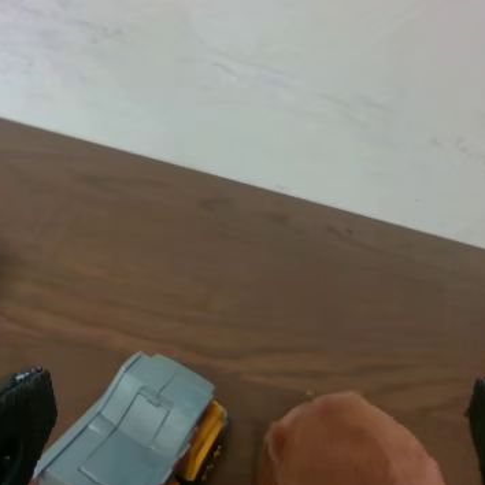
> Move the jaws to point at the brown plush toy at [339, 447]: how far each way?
1.5 inches to the right, 4.0 inches down.
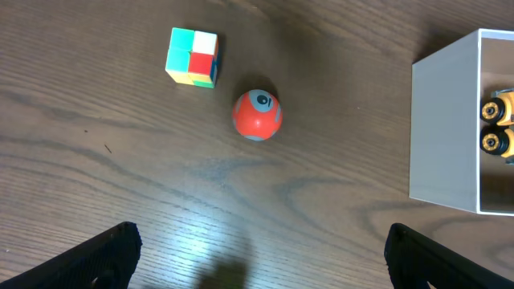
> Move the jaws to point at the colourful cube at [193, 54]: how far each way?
2.8 inches to the left, 1.4 inches up.
